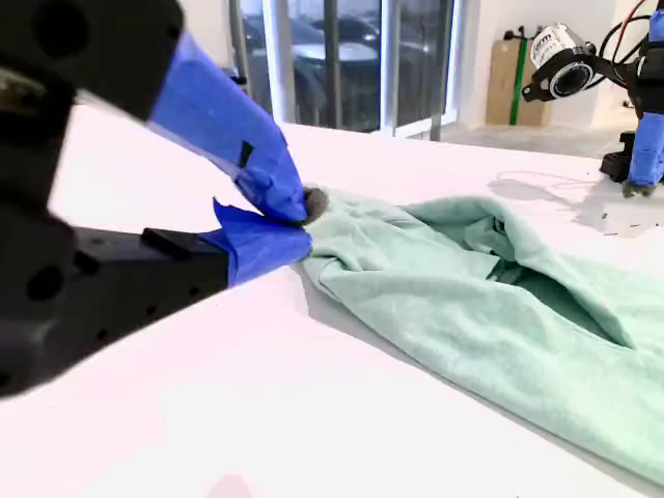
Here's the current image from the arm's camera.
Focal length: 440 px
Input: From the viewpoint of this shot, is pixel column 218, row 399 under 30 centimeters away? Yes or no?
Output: Yes
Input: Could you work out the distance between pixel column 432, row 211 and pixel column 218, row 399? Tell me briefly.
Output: About 16.1 centimeters.
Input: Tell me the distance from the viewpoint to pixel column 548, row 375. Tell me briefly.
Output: 14.5 centimeters.
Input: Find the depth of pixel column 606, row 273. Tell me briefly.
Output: 21.1 centimeters from the camera.
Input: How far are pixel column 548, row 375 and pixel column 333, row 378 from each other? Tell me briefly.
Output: That's roughly 7.1 centimeters.
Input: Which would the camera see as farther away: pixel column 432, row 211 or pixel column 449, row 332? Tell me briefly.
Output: Pixel column 432, row 211 is further.
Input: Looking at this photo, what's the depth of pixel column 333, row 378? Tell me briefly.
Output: It's 15.8 centimeters away.
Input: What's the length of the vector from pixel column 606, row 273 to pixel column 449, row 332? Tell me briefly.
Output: Somewhere around 9.8 centimeters.
